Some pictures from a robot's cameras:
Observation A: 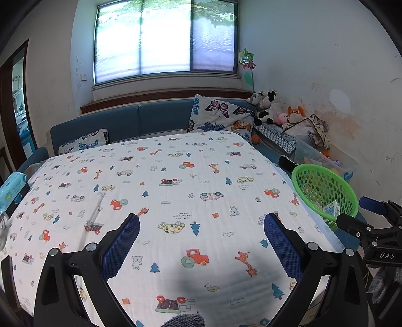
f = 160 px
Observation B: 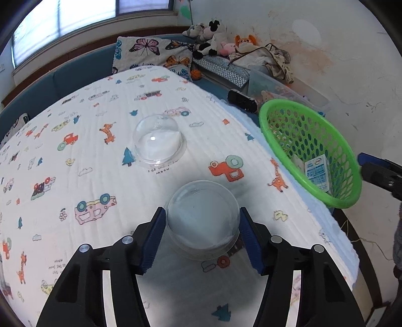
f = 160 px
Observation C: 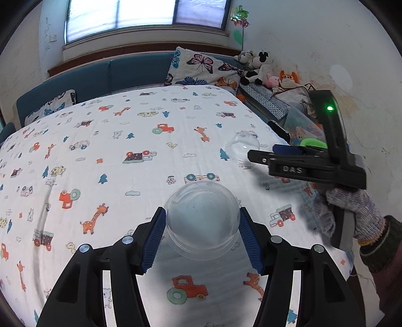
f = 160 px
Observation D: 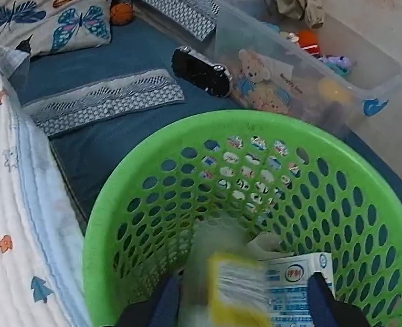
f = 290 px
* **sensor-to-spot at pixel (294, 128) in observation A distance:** 1.031 metres.
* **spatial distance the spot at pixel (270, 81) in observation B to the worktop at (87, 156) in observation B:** 0.742 metres.
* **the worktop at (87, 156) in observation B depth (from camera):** 0.168 metres.
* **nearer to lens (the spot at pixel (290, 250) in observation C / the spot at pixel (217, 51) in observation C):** The spot at pixel (290, 250) in observation C.
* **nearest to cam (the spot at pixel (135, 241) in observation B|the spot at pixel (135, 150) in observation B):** The spot at pixel (135, 241) in observation B.
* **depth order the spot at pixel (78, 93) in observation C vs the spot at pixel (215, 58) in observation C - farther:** The spot at pixel (215, 58) in observation C.
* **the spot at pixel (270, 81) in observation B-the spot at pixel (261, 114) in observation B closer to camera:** The spot at pixel (261, 114) in observation B.
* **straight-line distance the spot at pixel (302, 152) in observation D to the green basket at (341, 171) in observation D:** 0.043 metres.
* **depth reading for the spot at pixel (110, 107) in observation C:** 0.350 metres.
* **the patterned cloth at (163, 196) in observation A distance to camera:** 0.345 metres.
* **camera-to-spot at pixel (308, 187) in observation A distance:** 0.495 metres.
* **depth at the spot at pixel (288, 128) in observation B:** 0.347 metres.
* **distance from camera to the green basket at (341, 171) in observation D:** 0.264 metres.
